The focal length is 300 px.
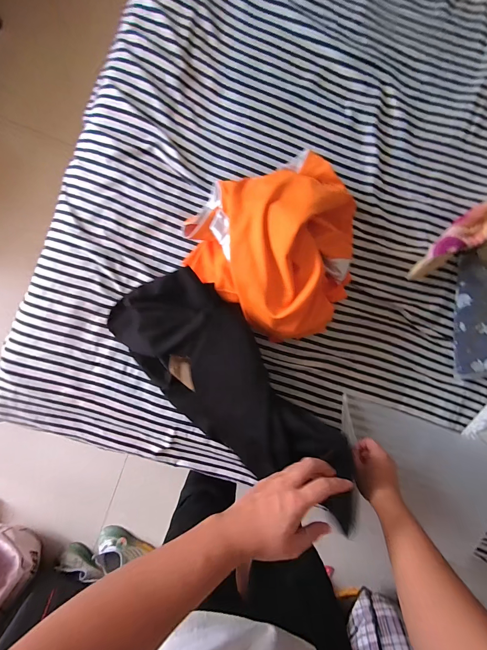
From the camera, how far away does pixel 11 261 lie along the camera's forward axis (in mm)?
1131

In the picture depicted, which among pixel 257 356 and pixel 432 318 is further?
pixel 432 318

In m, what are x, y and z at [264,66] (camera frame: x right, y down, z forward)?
(0.042, -0.522, 0.611)

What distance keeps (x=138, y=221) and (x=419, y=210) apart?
58.2 cm

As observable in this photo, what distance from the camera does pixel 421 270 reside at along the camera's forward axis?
0.599m

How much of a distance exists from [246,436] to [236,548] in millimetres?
173

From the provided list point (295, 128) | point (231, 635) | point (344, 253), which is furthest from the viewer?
point (295, 128)

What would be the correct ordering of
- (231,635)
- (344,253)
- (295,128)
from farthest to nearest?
(295,128), (344,253), (231,635)

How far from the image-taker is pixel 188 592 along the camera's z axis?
30.3cm

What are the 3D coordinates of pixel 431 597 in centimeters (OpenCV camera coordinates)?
(21.9, 31.8, 35.3)

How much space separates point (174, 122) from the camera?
597 mm

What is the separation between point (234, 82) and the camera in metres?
0.609

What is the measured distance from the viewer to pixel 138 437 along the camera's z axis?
63.7 centimetres

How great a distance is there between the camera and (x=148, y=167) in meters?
0.598

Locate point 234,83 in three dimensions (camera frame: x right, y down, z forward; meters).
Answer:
(-0.018, -0.485, 0.609)

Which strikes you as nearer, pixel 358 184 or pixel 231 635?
pixel 231 635

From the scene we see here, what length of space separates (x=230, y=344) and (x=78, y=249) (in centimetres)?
36.4

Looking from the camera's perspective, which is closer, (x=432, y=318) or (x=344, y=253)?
(x=344, y=253)

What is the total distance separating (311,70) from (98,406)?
80.8 centimetres

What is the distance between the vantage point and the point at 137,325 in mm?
546

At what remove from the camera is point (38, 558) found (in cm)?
100.8

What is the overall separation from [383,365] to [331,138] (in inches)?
19.49

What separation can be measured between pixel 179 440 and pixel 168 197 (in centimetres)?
50.2
